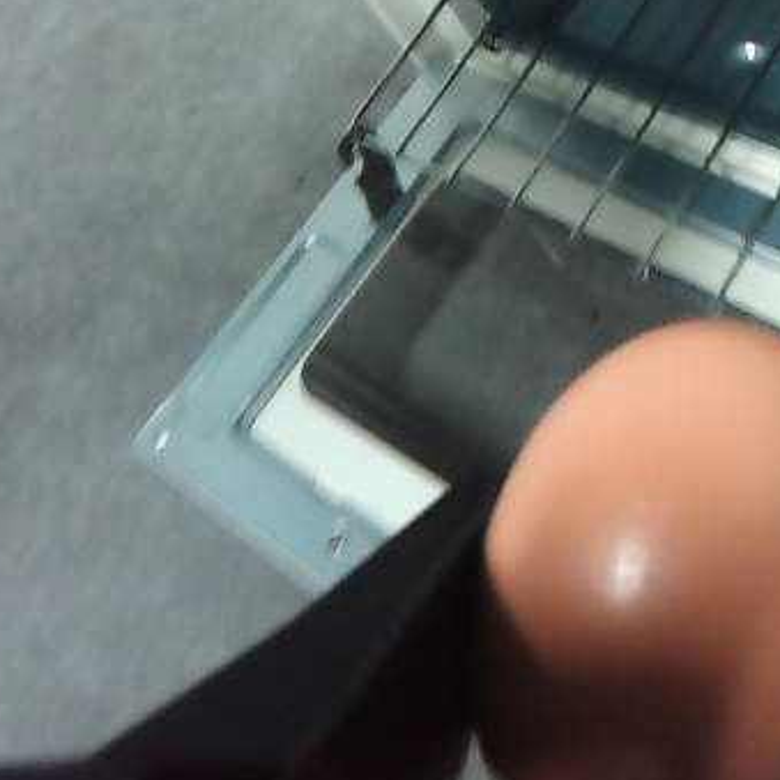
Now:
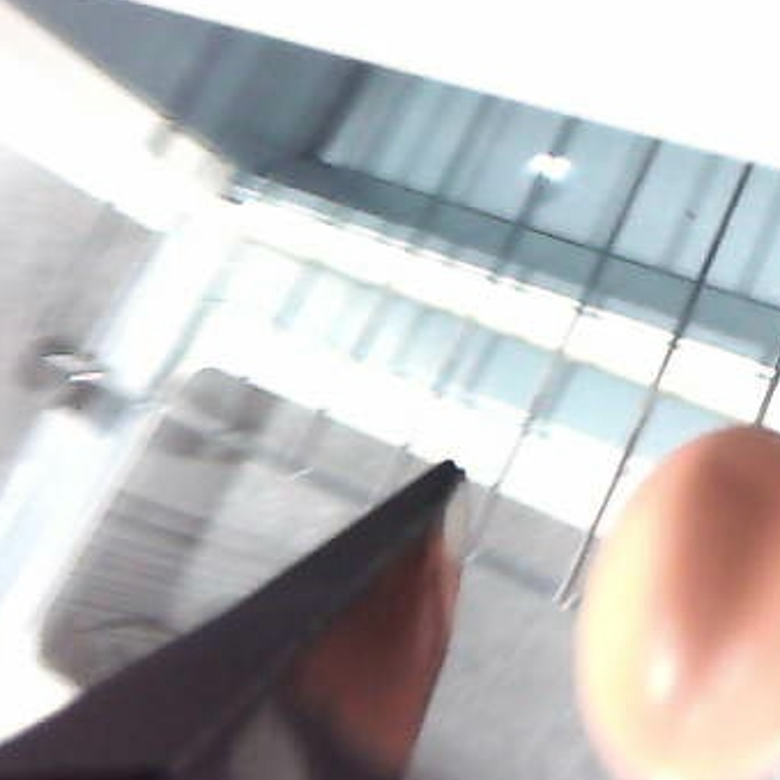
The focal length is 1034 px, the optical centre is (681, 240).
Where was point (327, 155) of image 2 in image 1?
[563, 26]
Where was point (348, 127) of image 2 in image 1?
[579, 4]
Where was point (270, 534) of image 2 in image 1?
[485, 327]
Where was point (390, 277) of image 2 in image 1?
[615, 125]
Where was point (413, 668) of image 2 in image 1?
on the gripper
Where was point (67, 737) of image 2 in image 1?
on the gripper
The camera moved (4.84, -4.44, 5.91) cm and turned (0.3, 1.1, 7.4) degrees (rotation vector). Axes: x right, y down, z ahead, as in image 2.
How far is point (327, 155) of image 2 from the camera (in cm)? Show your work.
Same point in image 1: (563, 26)
Lens distortion: small
Corrected for the turn = (563, 26) rotated by (-0.3, -1.1, -7.4) degrees = (517, 49)
Parallax in x = 517 - 327 = 190 px
Pixels from centre = 517 - 681 = -164 px
Depth = (focal length * move right - pixels from centre * move ahead) / parallax = (1034 * 4.84 - (-164) * 5.91) / 190 = (5004.56 - (-969.24)) / 190 = 5973.8 / 190 = 31.4 cm
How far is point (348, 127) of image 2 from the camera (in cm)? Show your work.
Same point in image 1: (579, 4)
Lens distortion: small
Corrected for the turn = (579, 4) rotated by (-0.3, -1.1, -7.4) degrees = (530, 26)
Parallax in x = 530 - 348 = 182 px
Pixels from centre = 530 - 681 = -151 px
Depth = (focal length * move right - pixels from centre * move ahead) / parallax = (1034 * 4.84 - (-151) * 5.91) / 182 = (5004.56 - (-892.41)) / 182 = 5896.97 / 182 = 32.4 cm
